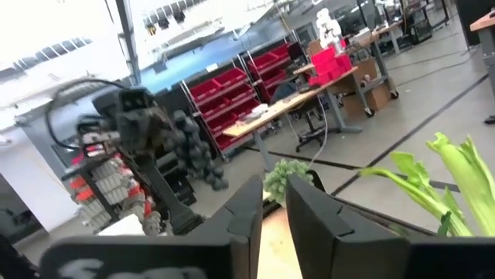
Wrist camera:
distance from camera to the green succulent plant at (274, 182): 72.8 cm
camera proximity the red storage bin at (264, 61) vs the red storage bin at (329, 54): the red storage bin at (329, 54)
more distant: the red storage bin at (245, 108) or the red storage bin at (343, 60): the red storage bin at (245, 108)
